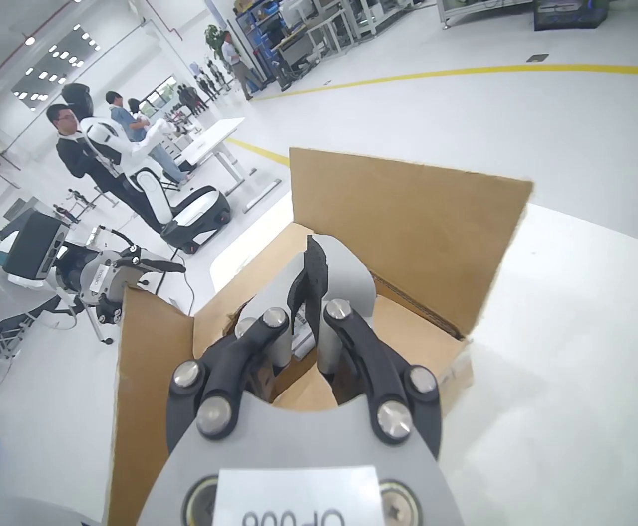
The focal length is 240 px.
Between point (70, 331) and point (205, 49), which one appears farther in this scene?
point (205, 49)

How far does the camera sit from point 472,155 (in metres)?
1.33

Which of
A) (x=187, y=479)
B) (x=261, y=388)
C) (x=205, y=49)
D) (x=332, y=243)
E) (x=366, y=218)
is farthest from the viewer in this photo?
(x=205, y=49)

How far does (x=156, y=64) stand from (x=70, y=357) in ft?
18.71

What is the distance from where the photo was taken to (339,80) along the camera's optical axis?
10.720 ft

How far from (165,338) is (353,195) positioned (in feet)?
0.94

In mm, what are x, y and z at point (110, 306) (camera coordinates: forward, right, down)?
(294, -256, 67)

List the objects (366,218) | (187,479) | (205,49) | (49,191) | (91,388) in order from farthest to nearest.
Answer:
(205,49) > (49,191) > (91,388) > (366,218) > (187,479)

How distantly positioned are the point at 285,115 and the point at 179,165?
199.3 cm

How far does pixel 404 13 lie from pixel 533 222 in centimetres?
543.6

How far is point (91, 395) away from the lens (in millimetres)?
1672

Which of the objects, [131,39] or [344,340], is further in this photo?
[131,39]

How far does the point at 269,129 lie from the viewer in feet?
11.22

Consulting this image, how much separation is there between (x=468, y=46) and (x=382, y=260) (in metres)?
3.14

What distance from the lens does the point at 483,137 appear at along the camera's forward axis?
136.7 cm

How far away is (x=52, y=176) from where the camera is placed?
3.94m

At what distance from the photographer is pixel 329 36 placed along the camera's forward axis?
157.59 inches

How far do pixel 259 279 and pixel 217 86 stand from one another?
6.55 m

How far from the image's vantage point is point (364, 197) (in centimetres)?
24.3

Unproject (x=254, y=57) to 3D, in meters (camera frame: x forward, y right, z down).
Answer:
(4.557, -1.140, -3.860)

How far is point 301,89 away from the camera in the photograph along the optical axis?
3.84m

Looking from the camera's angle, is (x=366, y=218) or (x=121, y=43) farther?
(x=121, y=43)

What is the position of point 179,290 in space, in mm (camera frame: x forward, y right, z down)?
(2007, -1126, 314)
